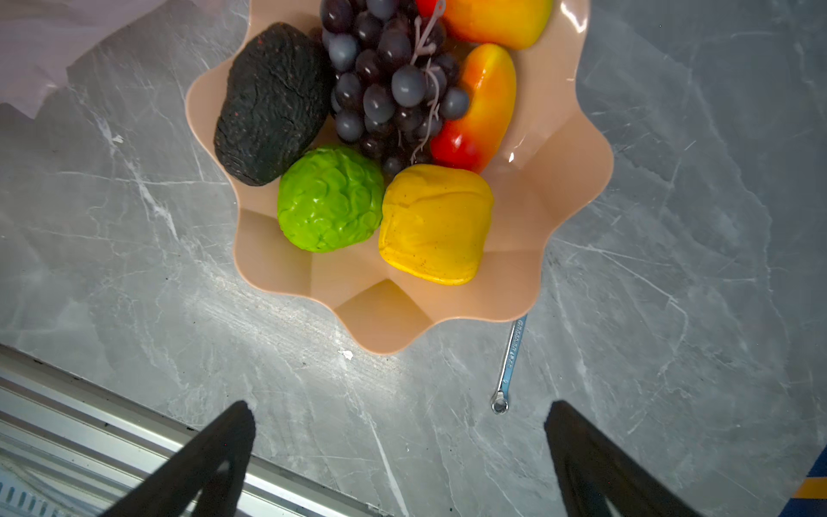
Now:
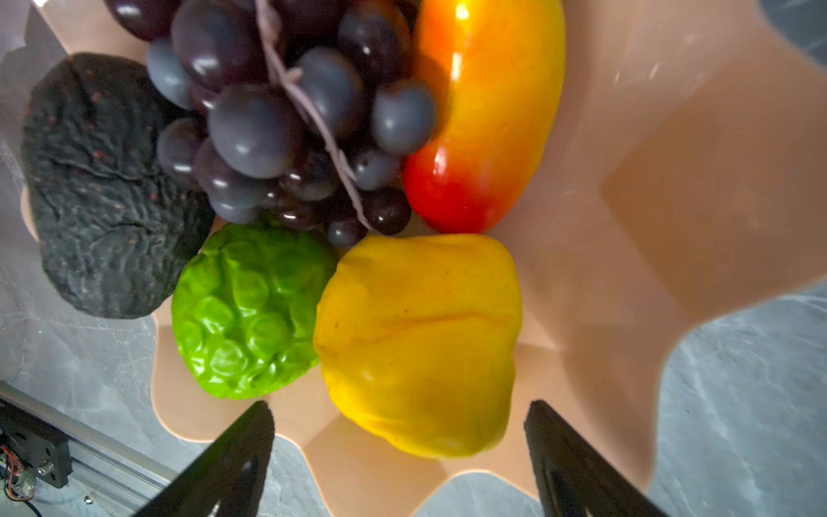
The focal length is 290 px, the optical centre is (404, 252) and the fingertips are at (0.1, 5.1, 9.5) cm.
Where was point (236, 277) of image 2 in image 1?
[348, 163]
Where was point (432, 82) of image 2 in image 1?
[467, 92]
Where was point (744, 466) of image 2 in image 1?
[578, 351]
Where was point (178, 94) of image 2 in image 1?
[343, 62]
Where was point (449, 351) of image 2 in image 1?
[462, 211]
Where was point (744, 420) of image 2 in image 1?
[579, 321]
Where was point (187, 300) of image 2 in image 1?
[316, 169]
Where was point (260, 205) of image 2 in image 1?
[367, 130]
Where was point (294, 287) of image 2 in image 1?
[374, 180]
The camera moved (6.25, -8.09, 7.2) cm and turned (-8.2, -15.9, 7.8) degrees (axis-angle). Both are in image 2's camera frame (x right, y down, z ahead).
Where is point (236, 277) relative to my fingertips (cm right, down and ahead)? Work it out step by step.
Match in image 1: (348, 163)
Lens distortion: small
With the camera's turn undone = (348, 163) rotated by (8.2, 15.9, -7.8) degrees = (413, 121)
Disparity in x = 413 − 236 = 177 px
Pixels from centre = 413 − 404 = 9 px
Depth = (focal length × move right − pixels from centre × move ahead) ÷ disparity = (290 × 6.25 − 9 × 7.2) ÷ 177 = (1812.5 − 64.8) ÷ 177 = 1747.7 ÷ 177 = 9.9 cm
Right of the camera = (x − centre x) × depth ÷ focal length = (236 − 404) × 9.9 ÷ 290 = -5.7 cm
Down from the camera = (y − centre y) × depth ÷ focal length = (277 − 252) × 9.9 ÷ 290 = 0.9 cm
From the fingertips = (right, down, depth) − fingertips = (-5.7, 0.9, 9.9) − (0.1, 5.1, 9.5) = (-5.8, -4.2, 0.4) cm
Between the fingers? no
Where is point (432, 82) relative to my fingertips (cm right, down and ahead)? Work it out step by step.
Match in image 1: (467, 92)
Lens distortion: small
With the camera's turn undone = (467, 92) rotated by (8.2, 15.9, -7.8) degrees = (540, -3)
Disparity in x = 540 − 432 = 108 px
Pixels from centre = 540 − 404 = 136 px
Depth = (focal length × move right − pixels from centre × move ahead) ÷ disparity = (290 × 6.25 − 136 × 7.2) ÷ 108 = (1812.5 − 979.2) ÷ 108 = 833.3 ÷ 108 = 7.7 cm
Right of the camera ≈ 0.7 cm
Down from the camera ≈ -4.2 cm
From the fingertips = (right, down, depth) − fingertips = (0.7, -4.2, 7.7) − (0.1, 5.1, 9.5) = (0.6, -9.3, -1.8) cm
Between the fingers? no
